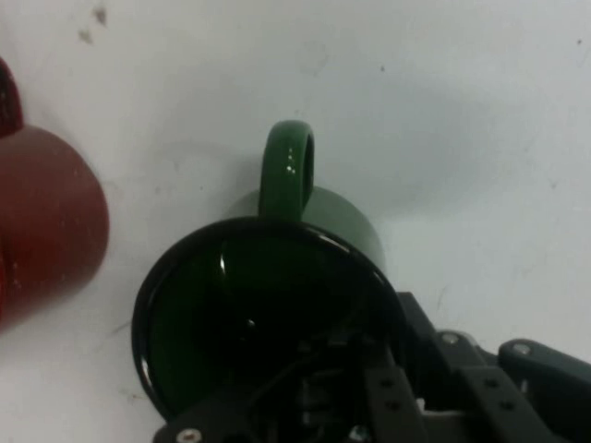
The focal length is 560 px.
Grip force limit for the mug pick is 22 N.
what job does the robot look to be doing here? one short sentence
It seems to be picking up or handling a green mug on a white surface.
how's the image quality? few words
Soft and a bit grainy, dark inside the mug
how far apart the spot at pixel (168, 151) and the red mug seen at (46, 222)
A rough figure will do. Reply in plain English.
My estimate is 6 cm.
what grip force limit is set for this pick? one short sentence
The grip force limit is 22 N.
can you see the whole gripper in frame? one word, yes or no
No
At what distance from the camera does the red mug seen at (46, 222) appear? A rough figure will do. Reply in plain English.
It's 23 cm away.
